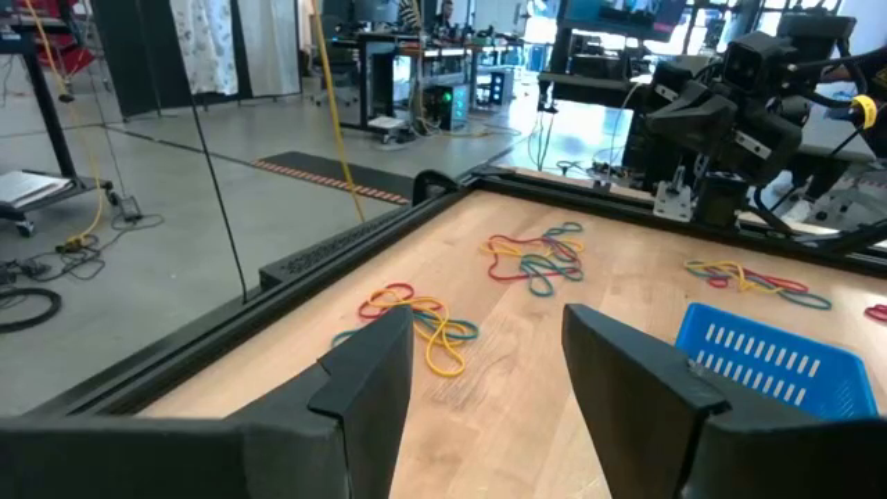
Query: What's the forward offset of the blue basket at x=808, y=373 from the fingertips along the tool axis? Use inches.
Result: Estimated 7.4 in.
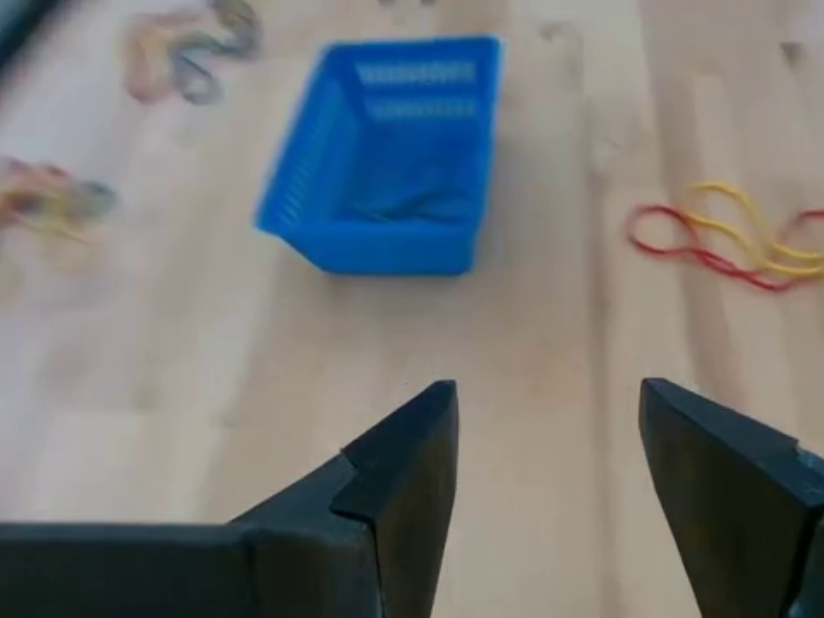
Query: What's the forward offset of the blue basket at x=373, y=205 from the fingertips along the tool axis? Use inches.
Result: Estimated 10.0 in.
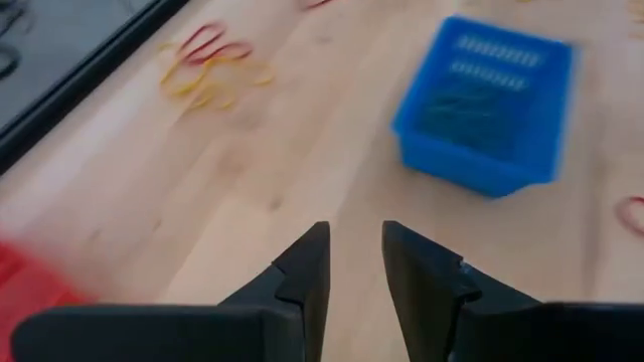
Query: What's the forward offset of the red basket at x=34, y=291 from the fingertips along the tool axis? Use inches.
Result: Estimated 4.2 in.
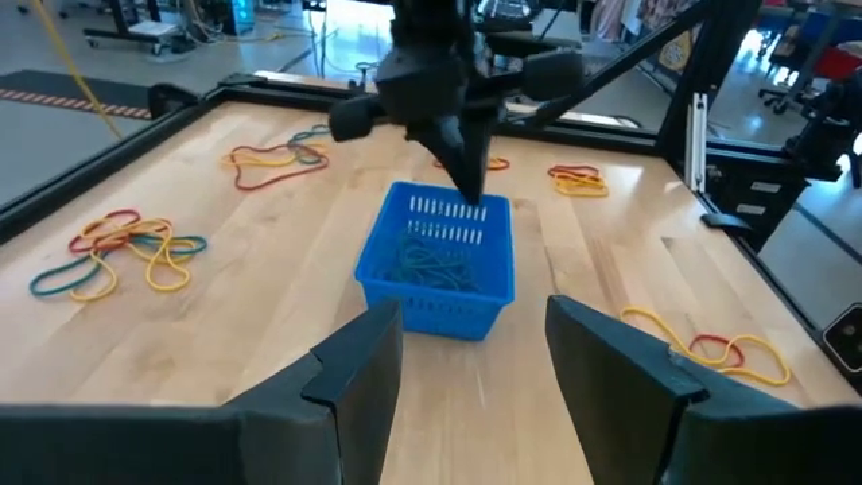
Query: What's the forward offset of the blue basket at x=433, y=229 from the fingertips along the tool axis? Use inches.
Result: Estimated 12.6 in.
